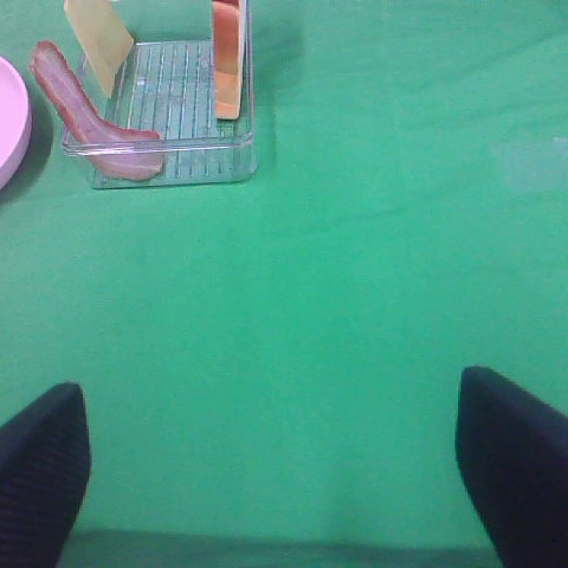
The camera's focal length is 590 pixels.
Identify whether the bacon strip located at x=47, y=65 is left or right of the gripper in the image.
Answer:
Measured against the claw, the bacon strip located at x=47, y=65 lies left.
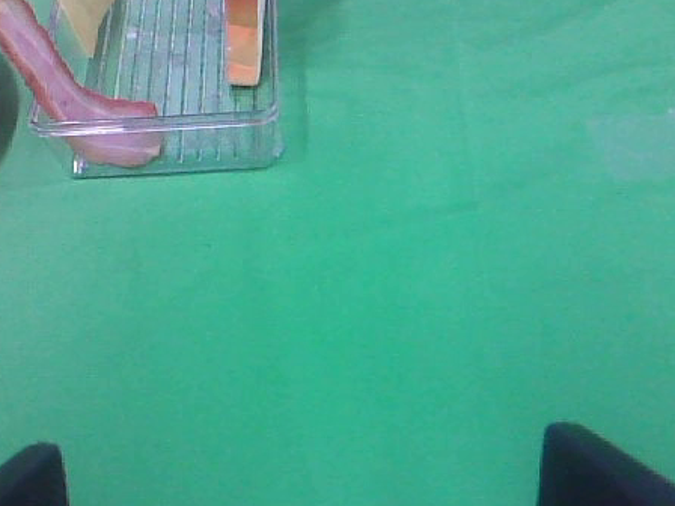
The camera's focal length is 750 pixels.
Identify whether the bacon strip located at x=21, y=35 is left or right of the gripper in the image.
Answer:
Measured against the claw, the bacon strip located at x=21, y=35 lies left.
